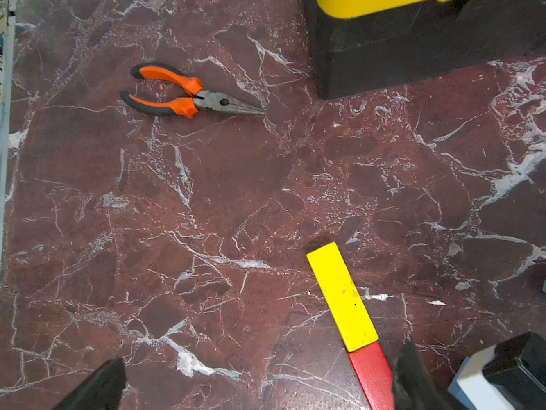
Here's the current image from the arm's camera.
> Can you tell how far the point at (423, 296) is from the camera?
10.5 in or so.
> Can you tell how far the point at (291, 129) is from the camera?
11.8 in or so.
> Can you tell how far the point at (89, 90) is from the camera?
12.8 in or so.
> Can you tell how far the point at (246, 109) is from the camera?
11.5 in or so.
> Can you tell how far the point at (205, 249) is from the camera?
11.3 in or so.
